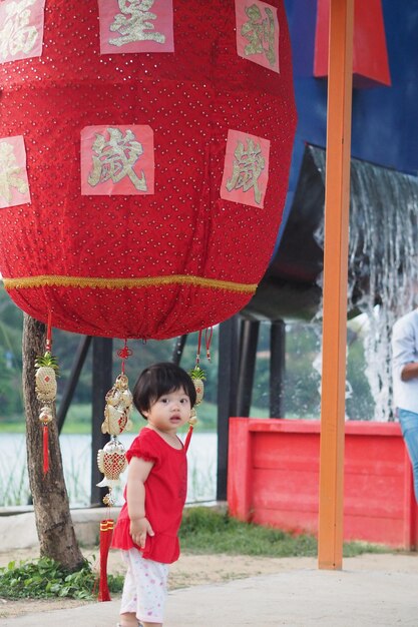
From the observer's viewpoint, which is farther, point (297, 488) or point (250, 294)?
point (297, 488)

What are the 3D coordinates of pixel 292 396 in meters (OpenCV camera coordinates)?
(1.19, 1.19, 24.32)

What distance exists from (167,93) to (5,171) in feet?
1.83

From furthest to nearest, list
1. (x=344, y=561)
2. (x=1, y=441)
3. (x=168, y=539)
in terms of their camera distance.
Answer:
1. (x=1, y=441)
2. (x=344, y=561)
3. (x=168, y=539)

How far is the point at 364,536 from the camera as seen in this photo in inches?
412

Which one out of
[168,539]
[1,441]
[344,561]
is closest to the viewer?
[168,539]

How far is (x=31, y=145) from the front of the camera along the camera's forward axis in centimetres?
501

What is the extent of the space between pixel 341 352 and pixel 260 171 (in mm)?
2832

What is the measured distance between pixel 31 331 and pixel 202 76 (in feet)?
9.29

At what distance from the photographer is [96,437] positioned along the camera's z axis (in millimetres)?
10603

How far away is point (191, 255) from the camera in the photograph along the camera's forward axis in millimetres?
5045

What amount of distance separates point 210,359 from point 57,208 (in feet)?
2.80

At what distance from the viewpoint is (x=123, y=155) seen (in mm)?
4905

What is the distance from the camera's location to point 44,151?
4985 millimetres

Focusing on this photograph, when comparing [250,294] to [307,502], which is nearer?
[250,294]

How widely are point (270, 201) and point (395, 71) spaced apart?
24.2ft

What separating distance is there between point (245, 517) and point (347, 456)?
1023 millimetres

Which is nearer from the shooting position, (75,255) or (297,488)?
(75,255)

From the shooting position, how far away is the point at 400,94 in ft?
41.4

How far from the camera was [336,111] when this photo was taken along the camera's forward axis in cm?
806

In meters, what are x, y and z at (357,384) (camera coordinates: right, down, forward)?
(3.55, 1.69, 40.52)

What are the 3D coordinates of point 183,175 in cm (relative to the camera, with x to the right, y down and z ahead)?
(-7, -41, 499)

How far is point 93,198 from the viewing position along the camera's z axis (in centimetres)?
493
